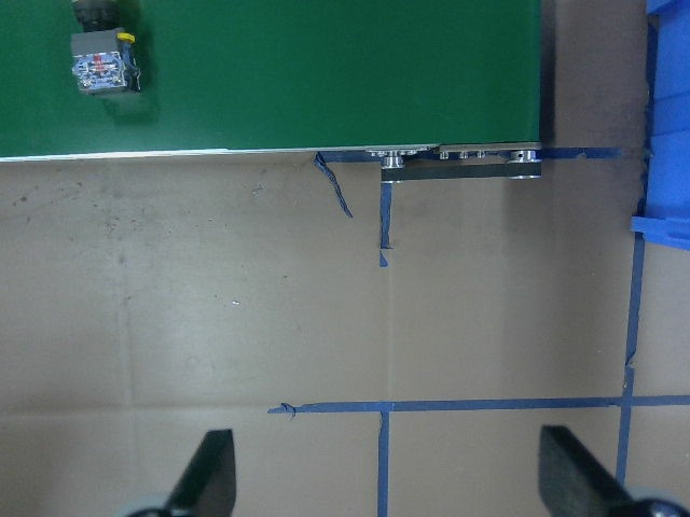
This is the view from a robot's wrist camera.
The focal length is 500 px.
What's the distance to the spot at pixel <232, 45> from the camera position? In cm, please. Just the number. 37.4
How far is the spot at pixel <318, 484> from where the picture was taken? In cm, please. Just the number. 49.8
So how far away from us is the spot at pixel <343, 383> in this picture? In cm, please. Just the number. 48.3
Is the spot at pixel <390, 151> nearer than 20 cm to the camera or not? No
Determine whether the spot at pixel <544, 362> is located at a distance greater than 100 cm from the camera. No
